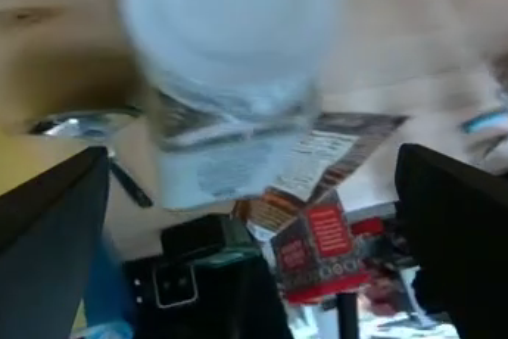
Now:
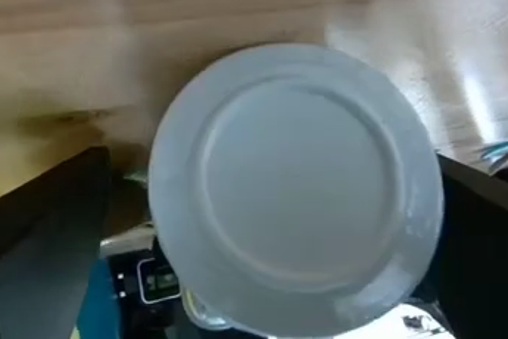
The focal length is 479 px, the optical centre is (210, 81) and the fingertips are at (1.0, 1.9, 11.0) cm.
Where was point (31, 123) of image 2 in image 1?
out of view
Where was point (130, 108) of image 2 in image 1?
[85, 5]
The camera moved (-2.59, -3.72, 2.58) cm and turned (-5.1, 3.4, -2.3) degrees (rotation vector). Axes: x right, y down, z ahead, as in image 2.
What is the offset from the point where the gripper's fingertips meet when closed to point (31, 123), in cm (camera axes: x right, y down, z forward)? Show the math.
In image 1: out of view, so can't triangulate
Depth ~ 9.1 cm
Right of the camera = (x - centre x) * depth / focal length = (31 - 210) * 9.1 / 479 = -3.4 cm
Down from the camera = (y - centre y) * depth / focal length = (123 - 81) * 9.1 / 479 = 0.8 cm
Offset = (right, down, depth) - fingertips = (-3.4, 0.8, 9.1) - (1.0, 1.9, 11.0) = (-4.4, -1.1, -1.9) cm
If I closed now, would that point be between the fingertips? maybe
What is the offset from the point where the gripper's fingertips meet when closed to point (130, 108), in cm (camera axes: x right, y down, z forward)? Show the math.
In image 1: (85, 5)
Lens distortion: small
Corrected for the turn = (85, 5) rotated by (5.1, -3.4, 2.3) degrees = (56, -47)
Shift in y = -47 - 108 = -155 px
Pixels from centre = -47 - 81 = -128 px
Depth = (focal length * move down - pixels from centre * move ahead) / shift = (479 * (-3.72) - (-128) * 2.58) / (-155) = (-1781.88 - (-330.24)) / (-155) = -1451.64 / (-155) = 9.4 cm
Right of the camera = (x - centre x) * depth / focal length = (130 - 210) * 9.4 / 479 = -1.6 cm
Down from the camera = (y - centre y) * depth / focal length = (108 - 81) * 9.4 / 479 = 0.5 cm
Offset = (right, down, depth) - fingertips = (-1.6, 0.5, 9.4) - (1.0, 1.9, 11.0) = (-2.6, -1.4, -1.6) cm
If I closed now, would that point be between the fingertips? no
